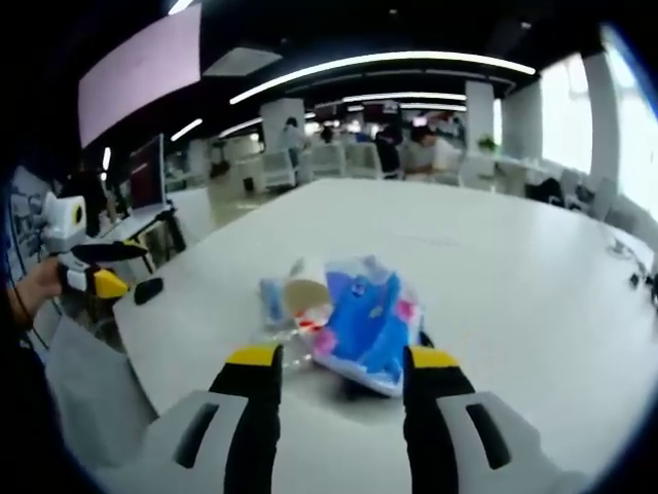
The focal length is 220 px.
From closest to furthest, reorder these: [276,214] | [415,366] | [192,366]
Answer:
[415,366]
[192,366]
[276,214]

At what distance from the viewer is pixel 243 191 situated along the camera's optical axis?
4700 millimetres

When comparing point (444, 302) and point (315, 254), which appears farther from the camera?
point (315, 254)

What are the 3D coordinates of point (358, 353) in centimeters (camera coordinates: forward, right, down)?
(19.1, 1.8, 9.8)

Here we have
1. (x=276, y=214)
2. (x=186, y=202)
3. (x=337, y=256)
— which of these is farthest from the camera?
(x=186, y=202)

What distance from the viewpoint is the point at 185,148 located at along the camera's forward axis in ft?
14.237

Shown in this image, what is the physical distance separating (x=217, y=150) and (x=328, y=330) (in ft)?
20.761

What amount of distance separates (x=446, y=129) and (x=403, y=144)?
11.799 ft

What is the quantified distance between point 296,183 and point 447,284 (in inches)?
116.91

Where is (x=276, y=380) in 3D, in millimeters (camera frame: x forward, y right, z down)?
(72, -25, 51)

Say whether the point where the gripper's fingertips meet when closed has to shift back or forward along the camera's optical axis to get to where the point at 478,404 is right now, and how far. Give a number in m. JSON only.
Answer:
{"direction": "back", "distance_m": 0.079}

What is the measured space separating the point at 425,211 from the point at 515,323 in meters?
0.467

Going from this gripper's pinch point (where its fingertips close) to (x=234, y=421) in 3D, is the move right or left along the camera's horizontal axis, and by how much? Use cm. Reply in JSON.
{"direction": "left", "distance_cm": 4.2}

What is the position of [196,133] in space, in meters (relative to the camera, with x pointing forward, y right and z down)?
(4.381, -3.894, -3.217)

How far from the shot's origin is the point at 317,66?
2998 millimetres

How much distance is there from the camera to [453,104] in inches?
158.63

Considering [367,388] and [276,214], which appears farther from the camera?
[276,214]

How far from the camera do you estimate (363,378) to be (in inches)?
6.62

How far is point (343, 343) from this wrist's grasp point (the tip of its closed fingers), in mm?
84

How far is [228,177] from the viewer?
508.6 centimetres

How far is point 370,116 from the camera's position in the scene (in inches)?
113.37

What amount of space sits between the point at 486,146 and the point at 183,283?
3.837 meters

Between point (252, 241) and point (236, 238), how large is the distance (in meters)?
0.075

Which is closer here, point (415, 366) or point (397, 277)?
point (415, 366)

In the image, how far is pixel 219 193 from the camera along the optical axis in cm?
463.0

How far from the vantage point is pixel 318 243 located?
1.699 ft

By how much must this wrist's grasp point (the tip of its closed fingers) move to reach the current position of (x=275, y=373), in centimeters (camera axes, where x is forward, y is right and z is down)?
(-5.2, -3.7, -0.6)
